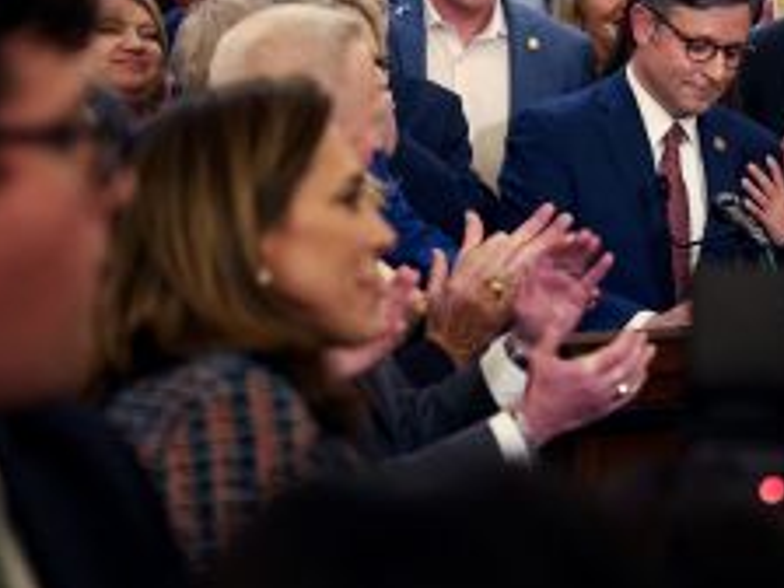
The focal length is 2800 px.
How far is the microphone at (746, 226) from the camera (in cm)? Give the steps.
Edges: (719, 193), (777, 264)
Actual span across the view ~ 17.5 cm
Apparent span = sqrt((777 - 719)**2 + (264 - 193)**2) = 92 px
Distance from the camera = focal length * actual span / apparent span = 2800 * 17.5 / 92 = 532.6 cm
